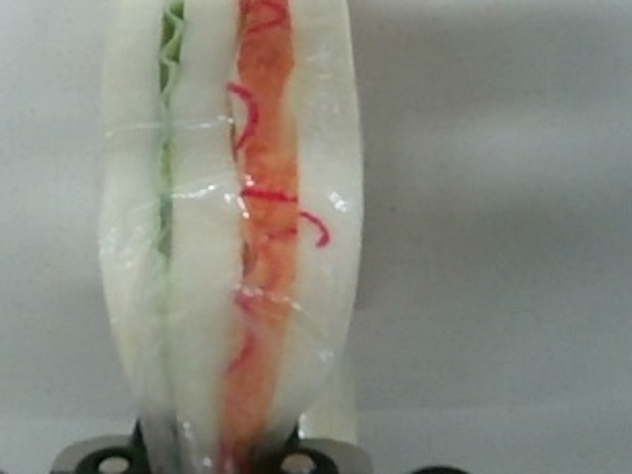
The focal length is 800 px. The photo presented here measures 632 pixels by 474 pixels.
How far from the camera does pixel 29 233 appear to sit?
23.4 cm

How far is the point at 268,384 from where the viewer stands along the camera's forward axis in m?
0.132

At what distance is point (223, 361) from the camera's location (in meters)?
0.132

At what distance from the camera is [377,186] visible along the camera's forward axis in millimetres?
228

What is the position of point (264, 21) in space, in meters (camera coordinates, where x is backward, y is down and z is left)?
(-0.156, -0.043, 0.010)

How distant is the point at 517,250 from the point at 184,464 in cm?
13.7

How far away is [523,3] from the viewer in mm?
207

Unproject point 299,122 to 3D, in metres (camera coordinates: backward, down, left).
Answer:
(-0.145, -0.021, 0.003)

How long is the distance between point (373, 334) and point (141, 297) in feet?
0.403

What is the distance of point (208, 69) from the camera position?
0.152 m

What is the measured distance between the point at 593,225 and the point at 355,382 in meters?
0.086

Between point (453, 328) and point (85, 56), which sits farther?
point (453, 328)

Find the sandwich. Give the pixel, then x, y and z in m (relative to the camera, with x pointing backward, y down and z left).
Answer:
(233, 178), at (-0.141, -0.011, 0.015)

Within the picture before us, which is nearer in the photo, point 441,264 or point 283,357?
point 283,357

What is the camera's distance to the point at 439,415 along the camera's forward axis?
0.259 metres

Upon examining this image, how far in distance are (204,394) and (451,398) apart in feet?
0.463

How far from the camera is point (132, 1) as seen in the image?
16.2 centimetres
